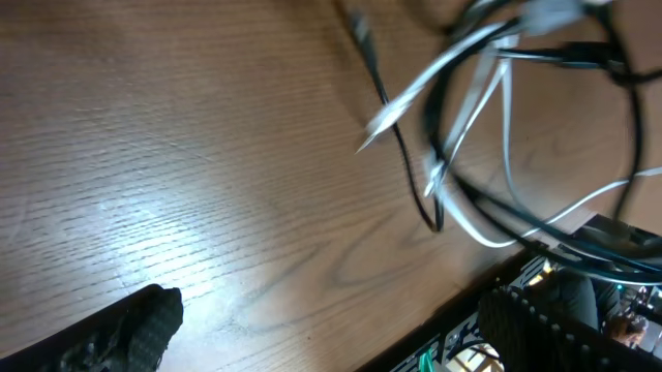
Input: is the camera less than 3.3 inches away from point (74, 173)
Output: Nope
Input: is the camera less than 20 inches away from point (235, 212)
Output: Yep
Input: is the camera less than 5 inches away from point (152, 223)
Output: Nope
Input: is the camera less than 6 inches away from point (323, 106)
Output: Nope
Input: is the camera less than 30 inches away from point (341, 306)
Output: Yep
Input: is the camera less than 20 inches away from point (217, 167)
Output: Yep
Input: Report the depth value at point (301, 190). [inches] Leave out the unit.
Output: 9.8
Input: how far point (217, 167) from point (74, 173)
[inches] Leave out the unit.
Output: 2.7
